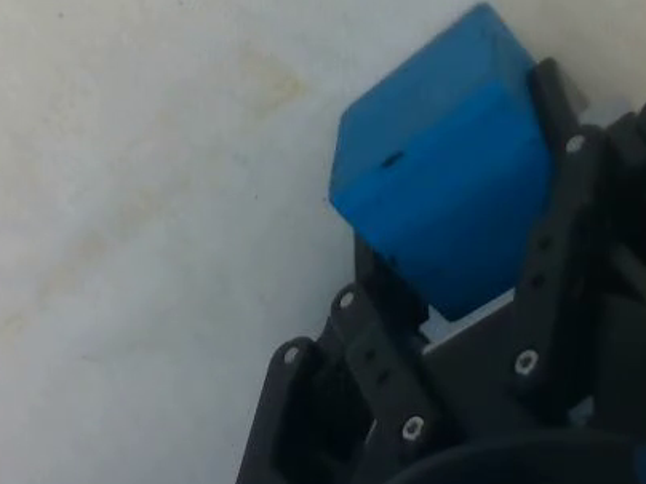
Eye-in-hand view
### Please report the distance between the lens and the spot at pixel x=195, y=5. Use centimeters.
Around 25.9 cm

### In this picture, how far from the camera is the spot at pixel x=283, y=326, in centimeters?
Around 31.0 cm

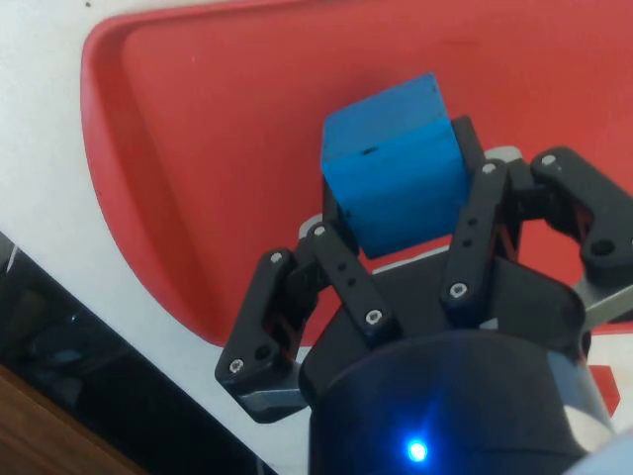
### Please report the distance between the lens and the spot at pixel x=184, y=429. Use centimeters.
Around 165.9 cm

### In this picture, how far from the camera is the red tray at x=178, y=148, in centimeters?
Around 35.4 cm

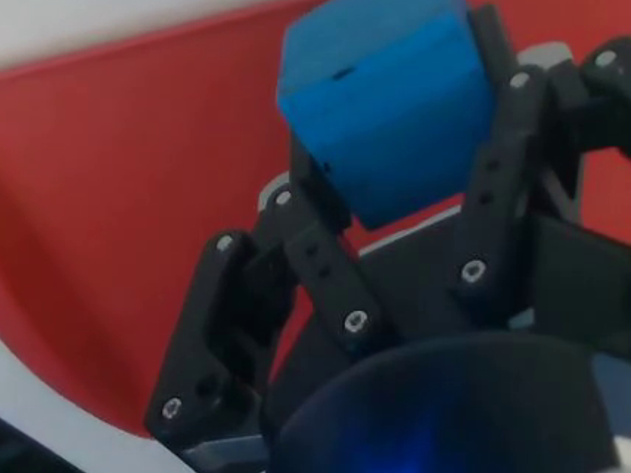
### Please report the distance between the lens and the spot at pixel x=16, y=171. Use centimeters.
Around 41.5 cm

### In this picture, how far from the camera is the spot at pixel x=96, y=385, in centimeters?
Around 49.1 cm

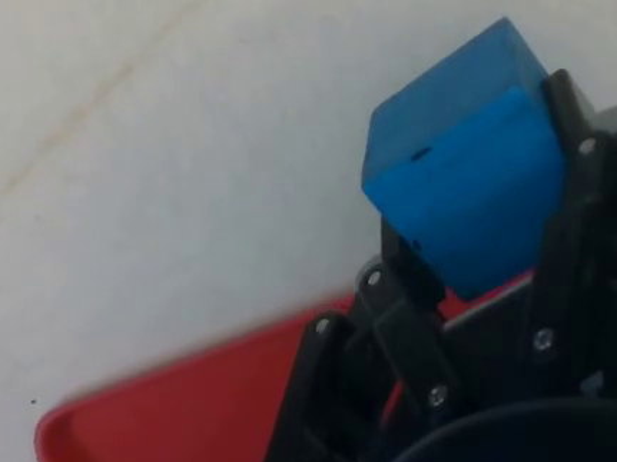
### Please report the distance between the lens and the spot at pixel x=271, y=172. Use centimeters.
Around 43.0 cm

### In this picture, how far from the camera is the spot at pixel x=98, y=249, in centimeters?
Around 46.4 cm

